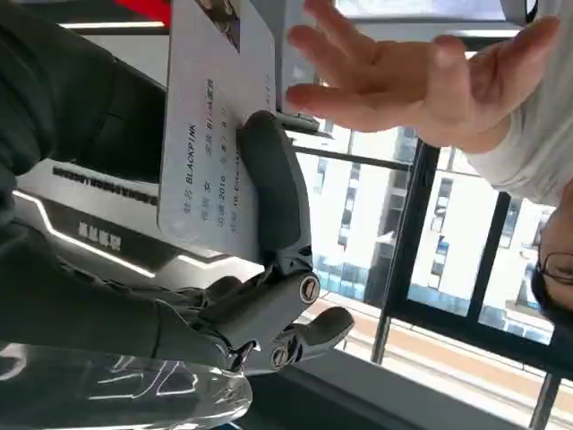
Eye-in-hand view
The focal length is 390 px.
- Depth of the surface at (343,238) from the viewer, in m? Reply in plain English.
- Somewhere near 3.82 m.
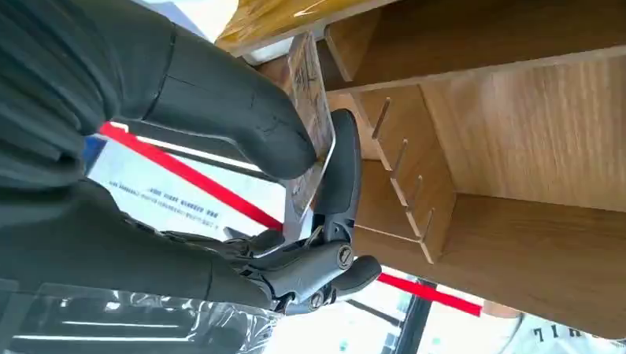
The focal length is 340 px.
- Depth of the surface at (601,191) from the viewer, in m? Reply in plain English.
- Somewhere near 0.18 m.
